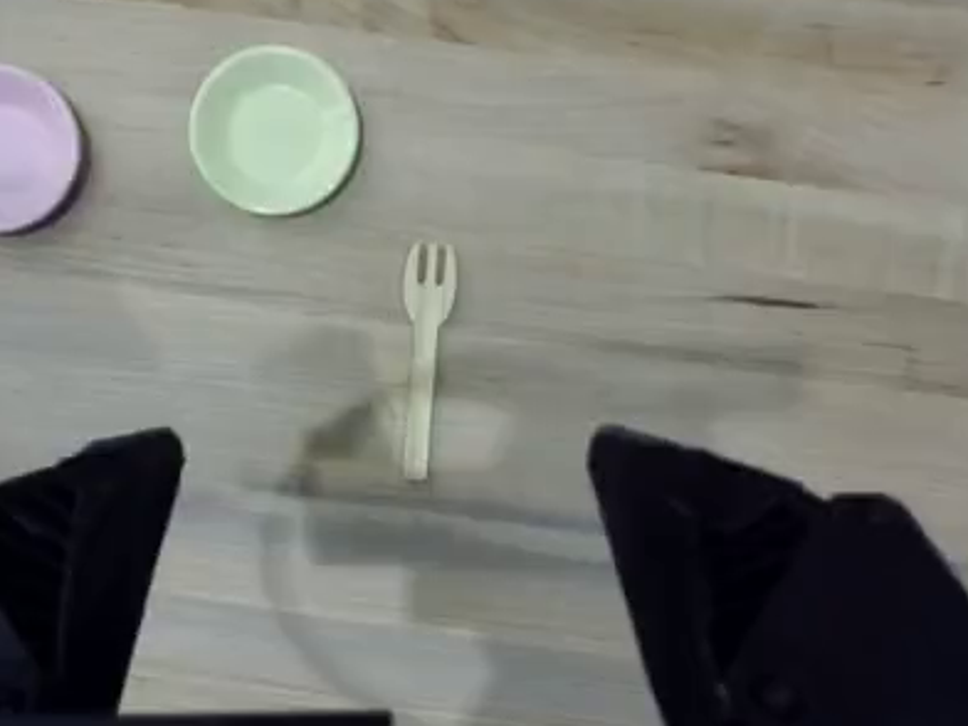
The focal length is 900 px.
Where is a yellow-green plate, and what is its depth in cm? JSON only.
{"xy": [277, 124], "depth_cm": 42.9}
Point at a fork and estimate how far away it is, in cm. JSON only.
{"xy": [430, 260], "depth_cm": 43.0}
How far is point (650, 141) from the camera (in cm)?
43.2
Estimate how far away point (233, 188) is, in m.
0.425
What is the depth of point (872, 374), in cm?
43.1
